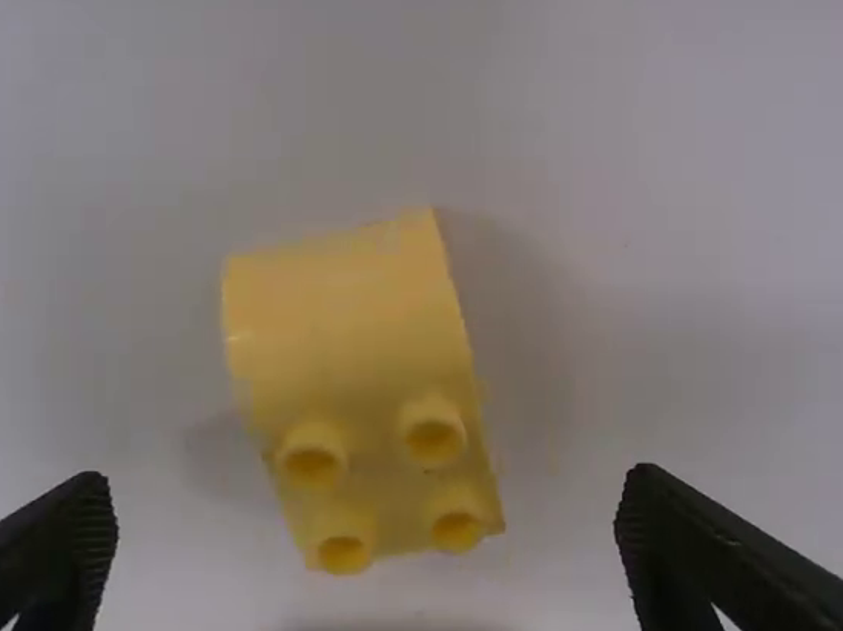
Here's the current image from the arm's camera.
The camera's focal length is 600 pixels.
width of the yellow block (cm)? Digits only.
3.1
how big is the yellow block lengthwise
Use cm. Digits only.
5.0
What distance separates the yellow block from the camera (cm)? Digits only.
7.9
